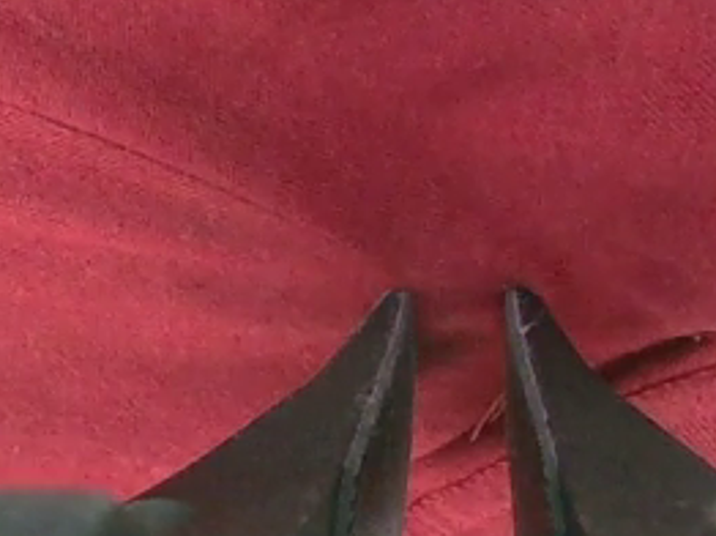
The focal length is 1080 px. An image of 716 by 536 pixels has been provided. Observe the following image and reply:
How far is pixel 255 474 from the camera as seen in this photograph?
86 mm

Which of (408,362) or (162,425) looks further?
(162,425)

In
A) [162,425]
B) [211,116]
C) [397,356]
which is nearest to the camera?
[397,356]

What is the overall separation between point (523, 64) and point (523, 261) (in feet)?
0.094

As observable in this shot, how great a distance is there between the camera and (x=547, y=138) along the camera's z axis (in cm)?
13.0

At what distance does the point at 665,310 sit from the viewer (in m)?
0.142

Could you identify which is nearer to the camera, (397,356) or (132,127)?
(397,356)

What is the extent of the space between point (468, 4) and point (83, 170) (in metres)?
0.056

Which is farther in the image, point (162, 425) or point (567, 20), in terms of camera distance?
point (162, 425)

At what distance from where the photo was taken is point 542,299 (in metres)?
0.146

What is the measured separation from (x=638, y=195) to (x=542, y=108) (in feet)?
0.054

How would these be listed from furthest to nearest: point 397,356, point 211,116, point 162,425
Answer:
point 162,425, point 211,116, point 397,356

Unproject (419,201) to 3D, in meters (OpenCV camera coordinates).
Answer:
(0.008, -0.009, 0.141)

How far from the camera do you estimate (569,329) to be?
148mm

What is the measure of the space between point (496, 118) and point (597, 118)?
12 millimetres

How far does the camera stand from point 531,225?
0.454ft

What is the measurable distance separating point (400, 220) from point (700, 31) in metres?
0.047

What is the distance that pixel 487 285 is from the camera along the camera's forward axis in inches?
5.80

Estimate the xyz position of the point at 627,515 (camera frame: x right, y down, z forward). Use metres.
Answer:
(0.019, 0.017, 0.074)

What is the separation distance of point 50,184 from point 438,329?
0.185 ft

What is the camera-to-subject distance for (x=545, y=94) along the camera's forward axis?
12.7cm

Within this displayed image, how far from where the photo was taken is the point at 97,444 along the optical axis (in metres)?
0.173

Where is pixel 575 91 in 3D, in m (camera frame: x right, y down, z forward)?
(0.026, -0.021, 0.126)
